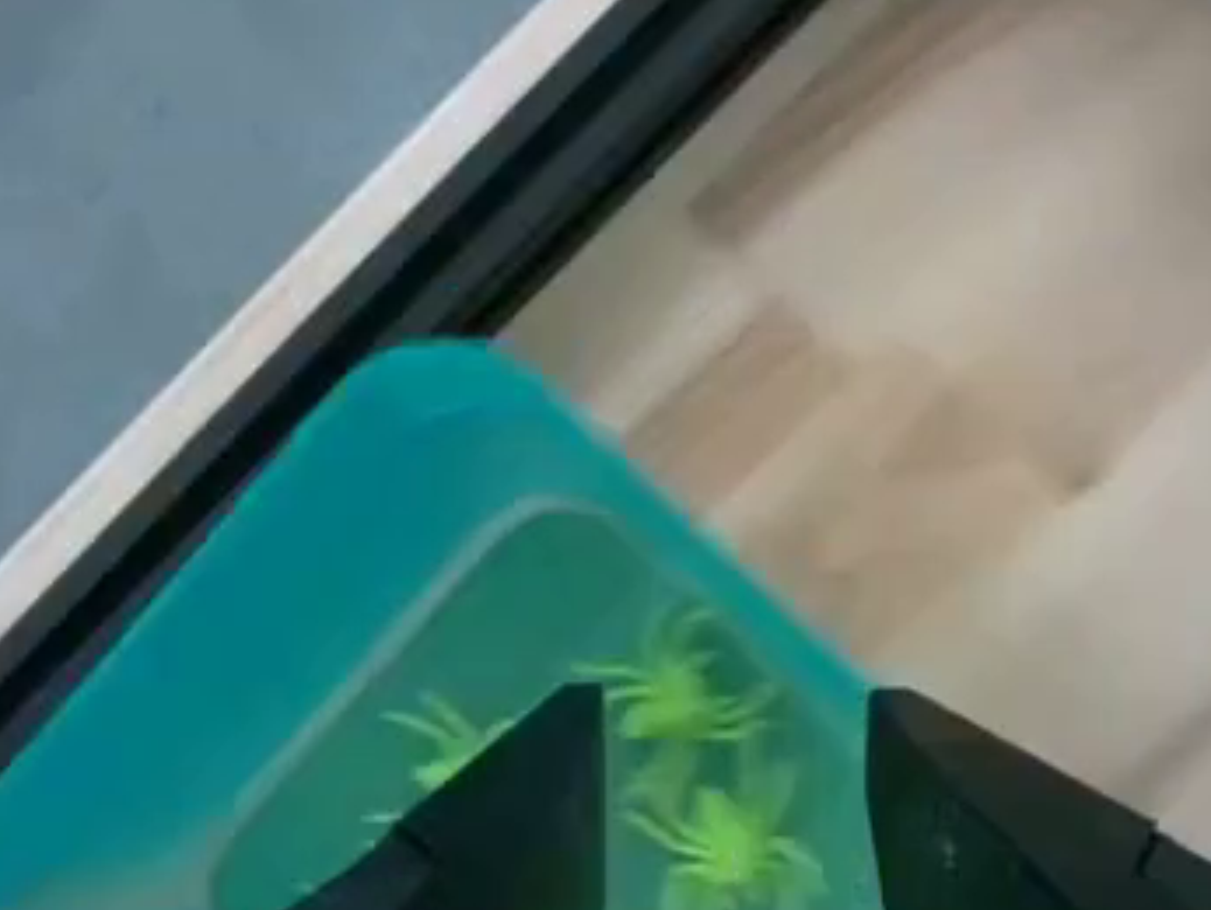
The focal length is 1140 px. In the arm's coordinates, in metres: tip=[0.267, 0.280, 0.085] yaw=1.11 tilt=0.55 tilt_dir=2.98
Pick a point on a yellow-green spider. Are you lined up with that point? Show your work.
Yellow-green spider: at (740, 866)
Going straight down, the gripper lands at: (790, 736)
Offset right in the picture ≈ -0.009 m
Offset up in the picture ≈ -0.022 m
Picture right, in the arm's axes = (cos(yaw), sin(yaw)) = (cos(1.11), sin(1.11)) = (0.445, 0.896)
Picture up, in the arm's axes = (-sin(yaw), cos(yaw)) = (-0.896, 0.445)
Move = offset right × picture right + offset up × picture up = -0.009 × (0.445, 0.896) + (-0.022) × (-0.896, 0.445) = (0.016, -0.018) m
Target = tip + move = (0.267, 0.280) + (0.016, -0.018) = (0.283, 0.262) m
Length of the move = √(0.016² + (-0.018)²) = 0.024 m
Lined up (within 0.02 m)? 0.024 ≥ 0.02, so no
